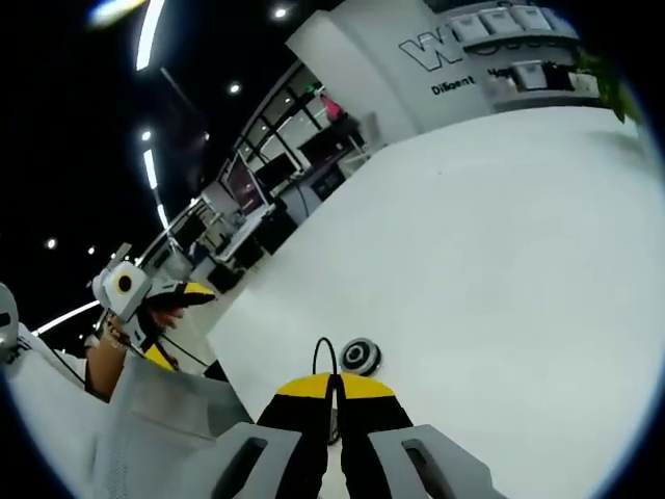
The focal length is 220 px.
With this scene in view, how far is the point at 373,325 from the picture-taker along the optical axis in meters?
0.246

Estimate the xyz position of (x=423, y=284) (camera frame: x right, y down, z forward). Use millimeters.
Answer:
(105, 25, 247)

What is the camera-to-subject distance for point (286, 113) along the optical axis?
3090 mm

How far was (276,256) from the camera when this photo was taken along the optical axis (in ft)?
2.144

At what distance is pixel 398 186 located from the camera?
1.675ft

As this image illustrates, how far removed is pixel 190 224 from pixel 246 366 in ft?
11.506

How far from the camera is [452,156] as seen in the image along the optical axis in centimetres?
47.1

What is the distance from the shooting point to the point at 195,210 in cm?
449.8

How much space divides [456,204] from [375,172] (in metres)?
0.471

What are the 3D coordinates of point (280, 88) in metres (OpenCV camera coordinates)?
(-0.923, -2.906, 2.729)

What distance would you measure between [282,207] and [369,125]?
65.98 inches

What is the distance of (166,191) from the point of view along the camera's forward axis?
3.364 meters

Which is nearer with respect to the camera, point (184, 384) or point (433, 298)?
point (433, 298)

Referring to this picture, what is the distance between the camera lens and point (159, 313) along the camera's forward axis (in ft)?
0.853

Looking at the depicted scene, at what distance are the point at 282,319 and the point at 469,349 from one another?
300 mm

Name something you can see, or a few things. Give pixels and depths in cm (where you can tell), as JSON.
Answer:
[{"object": "wheel", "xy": [361, 357], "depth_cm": 19.6}, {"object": "ring", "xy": [324, 355]}]

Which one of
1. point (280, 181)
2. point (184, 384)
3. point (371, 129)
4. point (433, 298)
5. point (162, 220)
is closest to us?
point (433, 298)

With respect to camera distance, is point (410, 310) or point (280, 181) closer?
point (410, 310)
